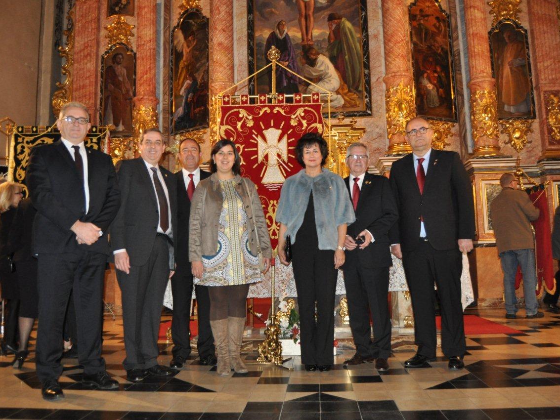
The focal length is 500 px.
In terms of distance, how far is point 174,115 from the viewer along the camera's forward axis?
10147 millimetres

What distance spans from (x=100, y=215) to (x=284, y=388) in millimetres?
1494

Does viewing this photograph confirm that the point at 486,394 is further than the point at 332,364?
No

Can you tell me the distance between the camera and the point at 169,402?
2.58 m

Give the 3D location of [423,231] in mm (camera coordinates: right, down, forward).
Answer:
(986, 144, 3429)

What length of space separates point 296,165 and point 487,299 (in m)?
4.30

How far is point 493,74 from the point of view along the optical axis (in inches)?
374

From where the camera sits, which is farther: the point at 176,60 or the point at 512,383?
the point at 176,60

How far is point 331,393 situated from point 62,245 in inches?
67.8

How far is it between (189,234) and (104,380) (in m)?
1.00

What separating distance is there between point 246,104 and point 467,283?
107 inches

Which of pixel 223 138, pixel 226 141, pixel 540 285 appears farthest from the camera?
pixel 540 285

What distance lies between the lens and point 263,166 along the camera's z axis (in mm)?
4880

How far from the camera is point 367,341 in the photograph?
3529mm

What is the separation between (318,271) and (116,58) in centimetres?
873

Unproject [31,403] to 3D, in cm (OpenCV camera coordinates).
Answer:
(-132, 102, 260)

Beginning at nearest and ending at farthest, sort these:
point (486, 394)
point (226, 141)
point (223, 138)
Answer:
point (486, 394) → point (226, 141) → point (223, 138)

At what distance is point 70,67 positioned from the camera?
34.8ft

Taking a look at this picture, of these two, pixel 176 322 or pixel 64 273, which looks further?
pixel 176 322

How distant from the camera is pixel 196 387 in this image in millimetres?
2905

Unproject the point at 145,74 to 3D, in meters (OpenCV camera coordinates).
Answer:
(-2.65, -2.66, 9.67)

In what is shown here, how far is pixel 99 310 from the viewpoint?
2985 millimetres

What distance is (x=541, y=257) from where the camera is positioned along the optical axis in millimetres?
7062
